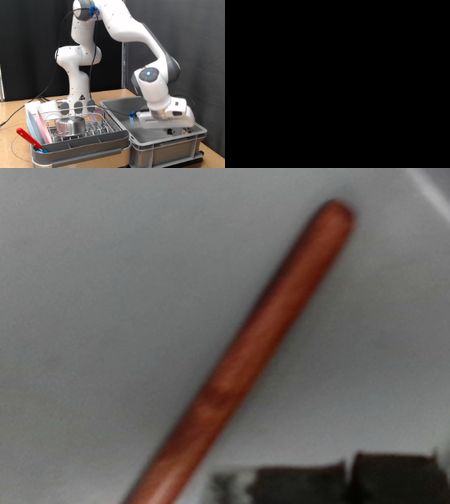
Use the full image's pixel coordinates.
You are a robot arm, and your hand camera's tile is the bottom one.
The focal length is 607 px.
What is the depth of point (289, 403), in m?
0.169
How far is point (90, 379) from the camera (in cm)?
15.7
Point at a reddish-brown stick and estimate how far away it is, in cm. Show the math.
Pixel: (243, 357)
Endpoints: (228, 350), (261, 371)
Size in the image = sqrt((261 - 228)^2 + (371 - 350)^2) = 39 px
True size: about 1.1 cm
Depth = focal length * true size / size in the image = 607 * 1.1 / 39 = 17.1 cm
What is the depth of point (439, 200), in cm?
18.7
